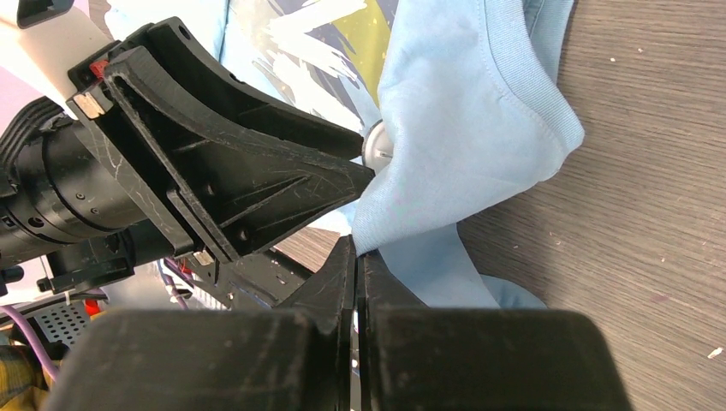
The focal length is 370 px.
Depth check: which is nearer the camera, point (186, 299) or point (663, 24)?
point (663, 24)
which is deeper the counter @ (651, 214) or point (29, 280)
point (29, 280)
I need to know: is point (264, 233) nearer the camera than point (160, 296) is? Answer yes or no.
yes
Answer this for the image: point (119, 264) closer to the camera than point (535, 65)? Answer yes or no.
no
Could you work out the distance between the counter @ (651, 214) and point (663, 24)? [centimetres] Digits only.
9.6
